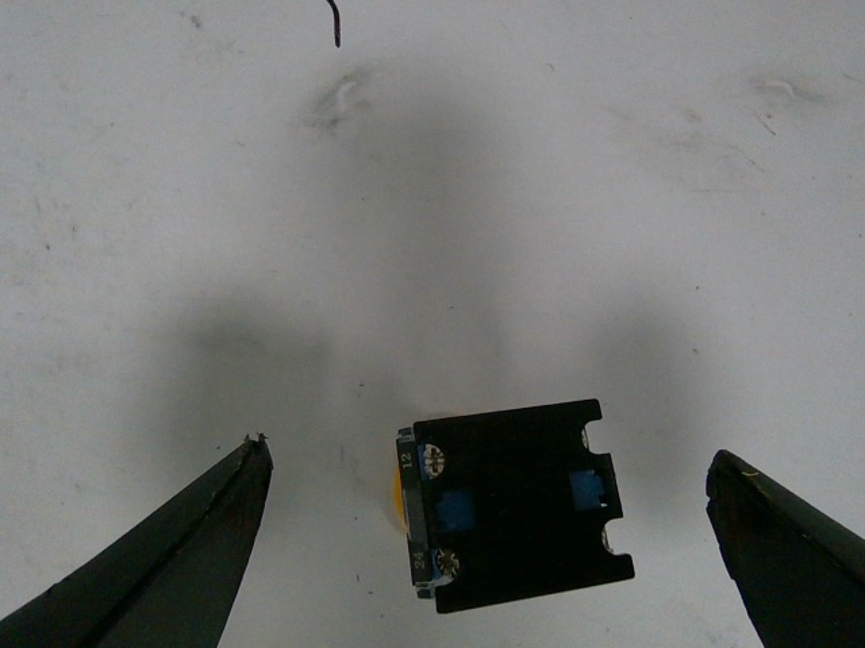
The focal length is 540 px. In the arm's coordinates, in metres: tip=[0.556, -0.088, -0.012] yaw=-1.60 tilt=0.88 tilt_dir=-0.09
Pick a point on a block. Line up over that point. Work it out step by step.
Block: at (521, 504)
Going straight down, the gripper lands at: (480, 444)
Offset right in the image ≈ 0.004 m
Offset up in the image ≈ -0.012 m
Image right, in the arm's axes = (cos(yaw), sin(yaw)) = (cos(-1.60), sin(-1.60)) = (-0.029, -1.000)
Image up, in the arm's axes = (-sin(yaw), cos(yaw)) = (1.000, -0.029)
Move = offset right × image right + offset up × image up = 0.004 × (-0.029, -1.000) + (-0.012) × (1.000, -0.029) = (-0.012, -0.004) m
Goal = tip + move = (0.556, -0.088) + (-0.012, -0.004) = (0.544, -0.092) m
Length of the move = √((-0.012)² + (-0.004)²) = 0.013 m
Lined up already (within 0.02 m)? 0.013 < 0.02, so yes
